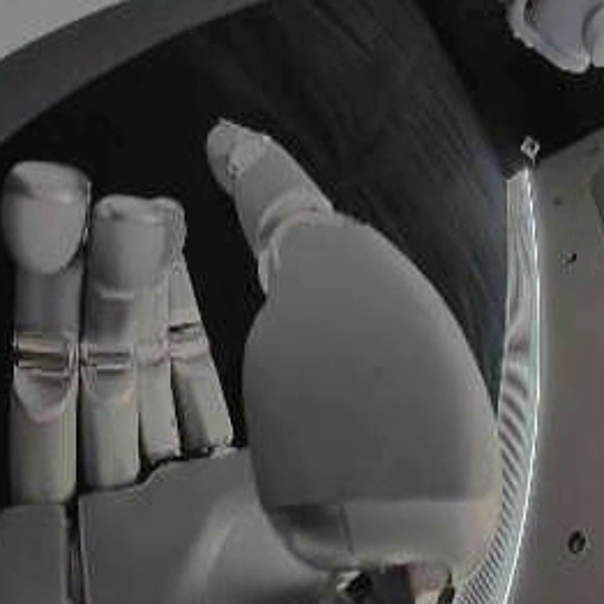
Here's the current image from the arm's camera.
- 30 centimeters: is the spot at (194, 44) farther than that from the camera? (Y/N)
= Y
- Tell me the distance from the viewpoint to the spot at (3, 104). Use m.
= 0.13
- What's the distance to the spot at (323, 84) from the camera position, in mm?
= 1036
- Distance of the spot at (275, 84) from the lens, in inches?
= 34
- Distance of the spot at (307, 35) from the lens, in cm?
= 103
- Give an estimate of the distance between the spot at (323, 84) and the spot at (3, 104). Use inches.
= 43
